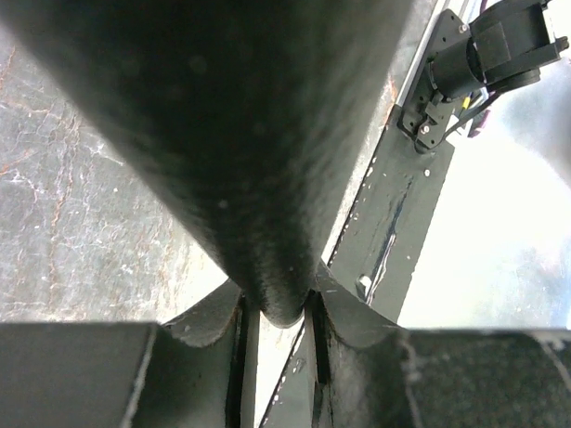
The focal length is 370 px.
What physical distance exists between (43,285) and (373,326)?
29.2 centimetres

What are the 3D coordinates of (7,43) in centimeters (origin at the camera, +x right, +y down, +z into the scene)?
(-21.3, -13.1, 27.7)

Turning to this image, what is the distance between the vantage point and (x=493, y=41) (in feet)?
1.207

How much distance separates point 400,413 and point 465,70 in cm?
47.2

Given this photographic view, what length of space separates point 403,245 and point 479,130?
0.735 feet

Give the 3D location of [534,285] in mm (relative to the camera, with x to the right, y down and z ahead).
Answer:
(387, 111, 559)

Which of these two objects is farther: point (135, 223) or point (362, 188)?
point (362, 188)

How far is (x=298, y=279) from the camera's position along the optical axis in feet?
0.284

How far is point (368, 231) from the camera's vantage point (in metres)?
0.420

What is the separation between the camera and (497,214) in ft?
1.727

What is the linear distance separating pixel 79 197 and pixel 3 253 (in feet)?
0.216

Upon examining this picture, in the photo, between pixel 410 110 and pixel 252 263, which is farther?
pixel 410 110

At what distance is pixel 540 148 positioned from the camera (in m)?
0.586

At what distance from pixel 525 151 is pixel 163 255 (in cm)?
56.0

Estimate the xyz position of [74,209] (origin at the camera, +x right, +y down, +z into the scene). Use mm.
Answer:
(-170, -4, 292)

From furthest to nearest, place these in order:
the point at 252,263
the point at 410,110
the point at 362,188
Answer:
the point at 410,110 → the point at 362,188 → the point at 252,263

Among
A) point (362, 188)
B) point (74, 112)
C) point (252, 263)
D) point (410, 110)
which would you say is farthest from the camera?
point (410, 110)

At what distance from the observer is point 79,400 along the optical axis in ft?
0.099

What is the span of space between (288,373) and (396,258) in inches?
7.20

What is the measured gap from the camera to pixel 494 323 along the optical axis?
51.1 centimetres

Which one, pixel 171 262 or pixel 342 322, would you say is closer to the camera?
pixel 342 322

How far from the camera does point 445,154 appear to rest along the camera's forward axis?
48.2 centimetres

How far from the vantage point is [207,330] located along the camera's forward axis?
0.238ft
